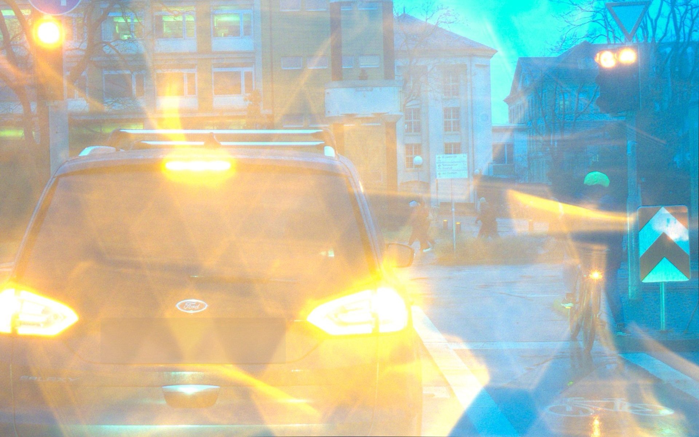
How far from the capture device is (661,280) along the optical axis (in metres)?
12.4

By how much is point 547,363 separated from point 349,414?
808 cm

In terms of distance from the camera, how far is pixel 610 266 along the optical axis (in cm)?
1224

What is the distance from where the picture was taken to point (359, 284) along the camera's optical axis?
4690 millimetres

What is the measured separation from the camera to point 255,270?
4.76m

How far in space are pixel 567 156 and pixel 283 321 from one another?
324 inches

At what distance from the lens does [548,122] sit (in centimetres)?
1266

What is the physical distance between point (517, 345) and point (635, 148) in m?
2.29

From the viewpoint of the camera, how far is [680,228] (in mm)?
12354

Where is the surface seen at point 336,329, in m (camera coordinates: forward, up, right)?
(4.72, -0.43, -0.04)

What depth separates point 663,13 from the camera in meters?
15.2

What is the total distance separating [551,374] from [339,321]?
8.00m

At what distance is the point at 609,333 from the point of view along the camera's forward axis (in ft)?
40.7

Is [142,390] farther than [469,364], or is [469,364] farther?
[469,364]

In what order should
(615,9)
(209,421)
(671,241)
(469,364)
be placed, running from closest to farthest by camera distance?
(209,421) < (469,364) < (671,241) < (615,9)

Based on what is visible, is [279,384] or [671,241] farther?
[671,241]

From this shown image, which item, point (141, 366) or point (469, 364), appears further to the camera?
point (469, 364)

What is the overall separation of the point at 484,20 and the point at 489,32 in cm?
19

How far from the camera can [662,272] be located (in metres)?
12.4

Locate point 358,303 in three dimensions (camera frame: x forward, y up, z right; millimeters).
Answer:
(4796, -341, 43)

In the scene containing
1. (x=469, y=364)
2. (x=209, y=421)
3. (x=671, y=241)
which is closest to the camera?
(x=209, y=421)

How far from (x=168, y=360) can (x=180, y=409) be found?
189 millimetres

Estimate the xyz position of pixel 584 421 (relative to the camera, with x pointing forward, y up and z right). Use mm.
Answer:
(12335, -2034, 2351)
